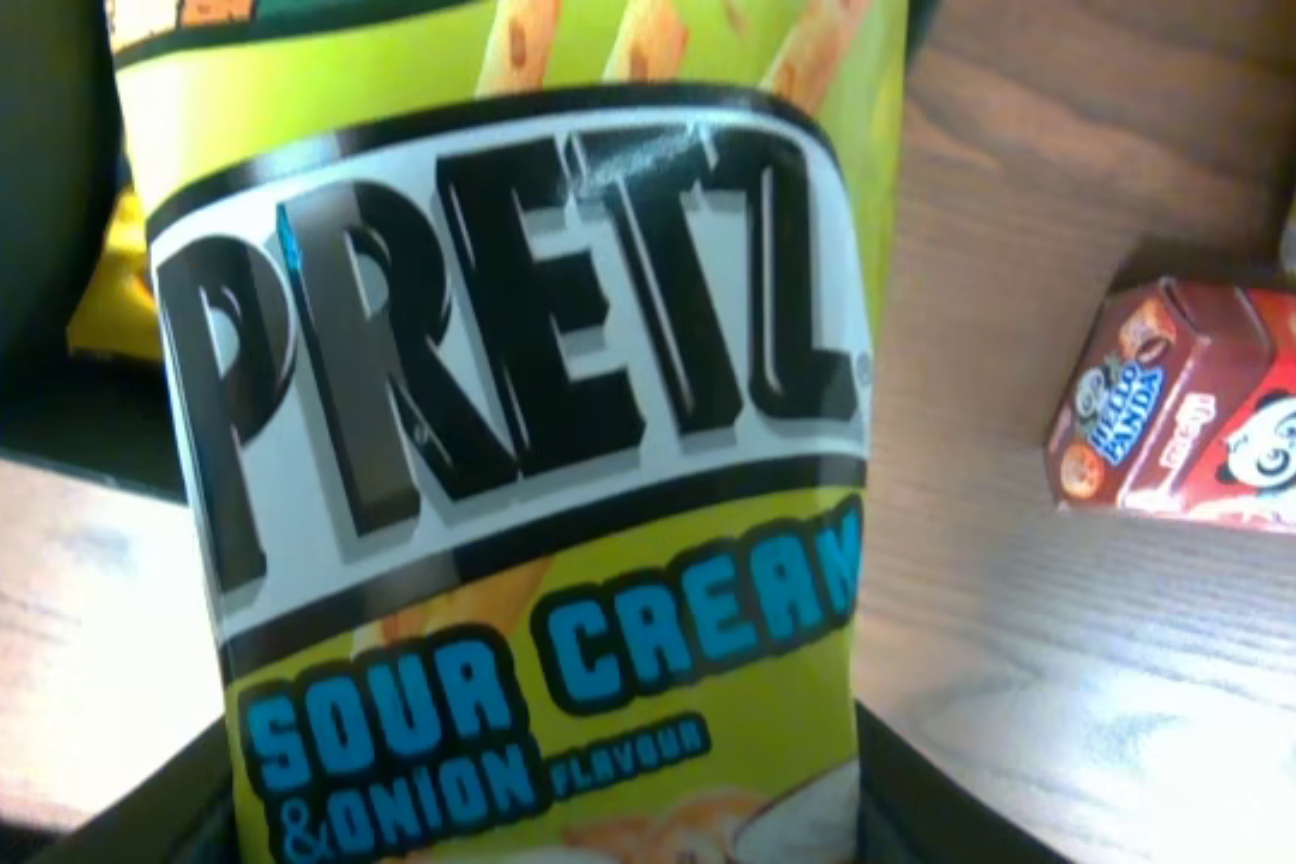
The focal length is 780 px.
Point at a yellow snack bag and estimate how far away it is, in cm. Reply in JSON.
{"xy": [524, 207], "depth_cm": 5.9}
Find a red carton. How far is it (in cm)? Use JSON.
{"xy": [1179, 442], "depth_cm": 23.2}
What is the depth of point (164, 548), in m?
0.301
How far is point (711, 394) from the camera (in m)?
0.060
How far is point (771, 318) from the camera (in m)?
0.062
